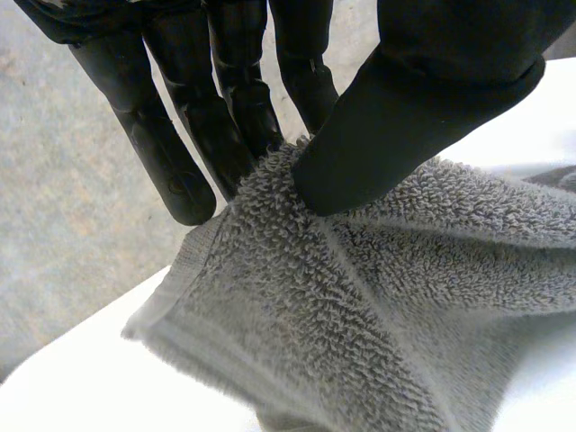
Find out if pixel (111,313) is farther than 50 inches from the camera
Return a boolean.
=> false
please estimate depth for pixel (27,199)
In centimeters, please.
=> ~56.5 centimeters
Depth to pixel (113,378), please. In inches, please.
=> ~18.3 inches
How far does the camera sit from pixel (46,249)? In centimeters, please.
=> ~59.4 centimeters
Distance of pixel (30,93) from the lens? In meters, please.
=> ~0.532 meters
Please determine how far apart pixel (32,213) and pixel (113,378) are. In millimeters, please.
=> ~308 millimeters
